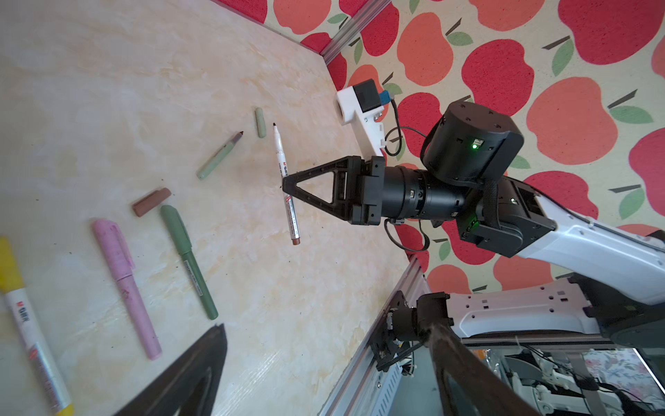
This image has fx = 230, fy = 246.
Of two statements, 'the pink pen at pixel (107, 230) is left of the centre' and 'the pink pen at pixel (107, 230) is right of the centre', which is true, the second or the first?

The first.

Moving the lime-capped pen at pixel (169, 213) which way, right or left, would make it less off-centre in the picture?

Right.

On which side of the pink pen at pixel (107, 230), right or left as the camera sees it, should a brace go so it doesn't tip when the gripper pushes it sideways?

Left.

